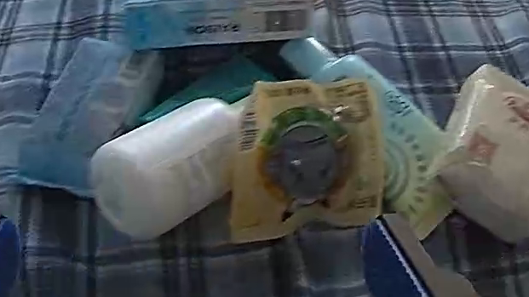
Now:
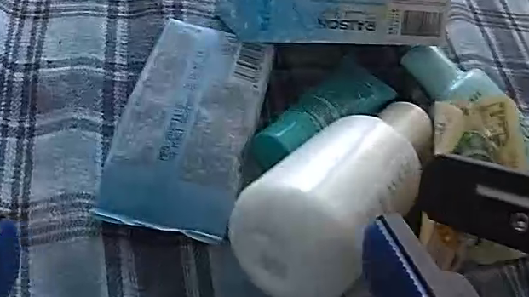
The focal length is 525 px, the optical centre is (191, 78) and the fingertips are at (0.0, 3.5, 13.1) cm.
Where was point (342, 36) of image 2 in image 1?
[210, 38]
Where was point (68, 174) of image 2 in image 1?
[4, 154]
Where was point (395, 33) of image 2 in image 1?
[259, 31]
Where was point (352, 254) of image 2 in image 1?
[162, 200]
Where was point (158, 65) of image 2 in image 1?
[68, 74]
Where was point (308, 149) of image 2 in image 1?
[148, 126]
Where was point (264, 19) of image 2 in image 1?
[142, 32]
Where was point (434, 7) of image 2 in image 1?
[292, 5]
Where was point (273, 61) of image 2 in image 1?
[159, 62]
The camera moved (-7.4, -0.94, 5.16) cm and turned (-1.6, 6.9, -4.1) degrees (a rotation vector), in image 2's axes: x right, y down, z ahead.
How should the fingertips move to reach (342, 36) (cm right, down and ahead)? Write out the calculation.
Match in image 1: (210, 38)
Lens distortion: small
With the camera's turn undone = (210, 38) rotated by (1.6, -6.9, 4.1) degrees = (150, 22)
Disparity in x = 150 − 342 = -192 px
Pixels from centre = 150 − 191 = -41 px
Depth = (focal length × move right − pixels from centre × move ahead) / disparity = (525 × (-7.4) − (-41) × 5.16) / (-192) = (-3885 − (-211.56)) / (-192) = -3673.44 / (-192) = 19.1 cm
Right of the camera ≈ 5.7 cm
Down from the camera ≈ -1.6 cm
Offset = (right, down, depth) − fingertips = (5.7, -1.6, 19.1) − (0.0, 3.5, 13.1) = (5.7, -5.1, 6.0) cm
If I closed now, would that point be between the fingertips? no
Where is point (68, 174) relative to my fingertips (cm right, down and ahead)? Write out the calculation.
Match in image 1: (4, 154)
Lens distortion: too large to triangulate
Depth by eye ≈ 16.6 cm
Right of the camera ≈ -4.0 cm
Down from the camera ≈ 3.2 cm
Offset = (right, down, depth) − fingertips = (-4.0, 3.2, 16.6) − (0.0, 3.5, 13.1) = (-4.0, -0.3, 3.5) cm
If I closed now, would that point be between the fingertips? no
